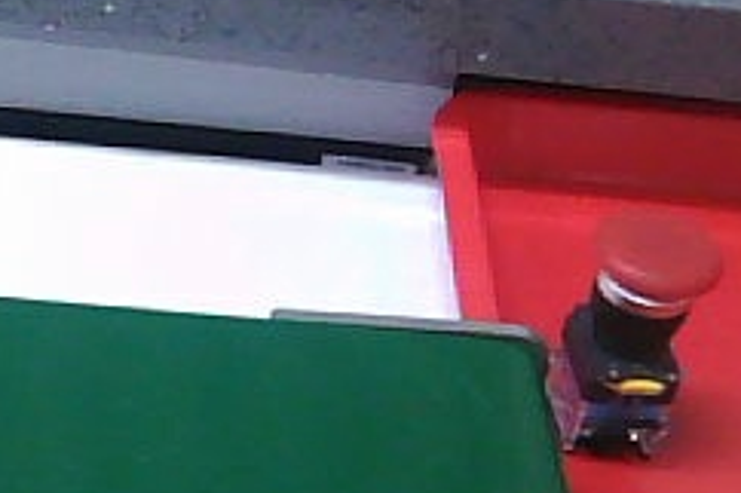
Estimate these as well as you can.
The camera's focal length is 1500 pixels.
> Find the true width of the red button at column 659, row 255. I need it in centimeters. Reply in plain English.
A grasp on the red button at column 659, row 255 requires a jaw opening of about 4 centimeters.
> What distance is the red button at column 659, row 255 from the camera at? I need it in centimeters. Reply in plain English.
Seen from the camera, the red button at column 659, row 255 lies at a depth of 45 centimeters.
